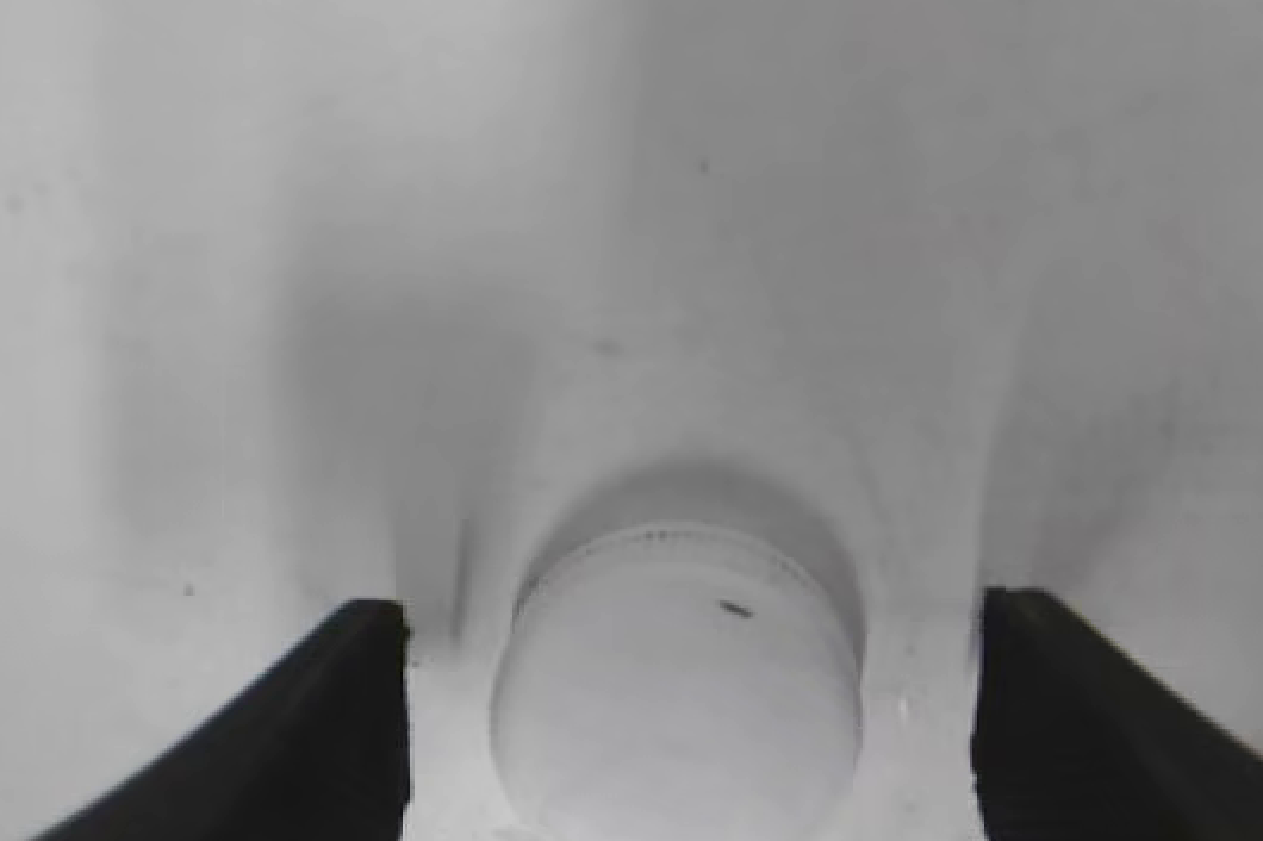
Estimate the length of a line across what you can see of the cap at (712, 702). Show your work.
True size ≈ 3.9 cm
Endpoints: (494, 702), (859, 702)
Size in the image = 859 − 494 = 365 px
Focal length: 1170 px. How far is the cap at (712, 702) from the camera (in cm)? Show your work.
Distance = focal length × true size ÷ size in the image = 1170 × 3.9 ÷ 365 = 12.5 cm
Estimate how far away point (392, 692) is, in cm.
11.4
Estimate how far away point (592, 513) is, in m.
0.117
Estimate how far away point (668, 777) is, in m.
0.127
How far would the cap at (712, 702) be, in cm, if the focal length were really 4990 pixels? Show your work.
Distance = focal length × true size ÷ size in the image = 4990 × 3.9 ÷ 365 = 53.3 cm
